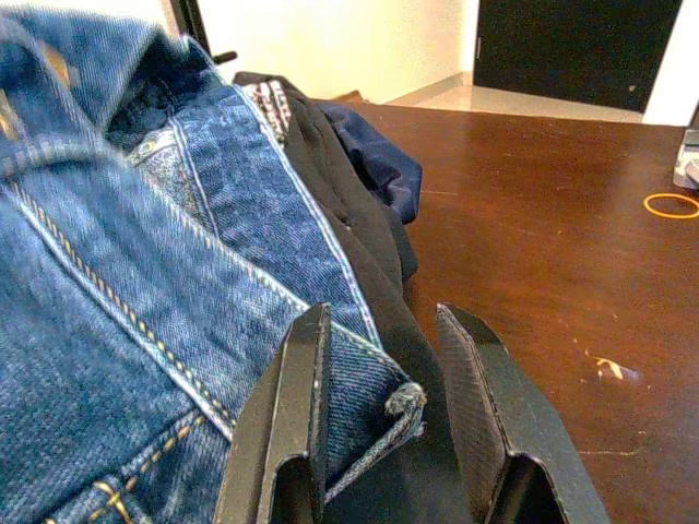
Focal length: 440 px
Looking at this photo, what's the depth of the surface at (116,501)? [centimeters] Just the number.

8.9

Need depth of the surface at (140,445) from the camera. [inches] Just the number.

3.8

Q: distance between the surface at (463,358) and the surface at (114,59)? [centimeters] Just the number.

18.6

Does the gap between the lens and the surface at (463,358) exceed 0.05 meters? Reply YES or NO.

YES

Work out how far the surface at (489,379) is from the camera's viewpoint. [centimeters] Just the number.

7.9

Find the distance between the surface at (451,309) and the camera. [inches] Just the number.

4.1

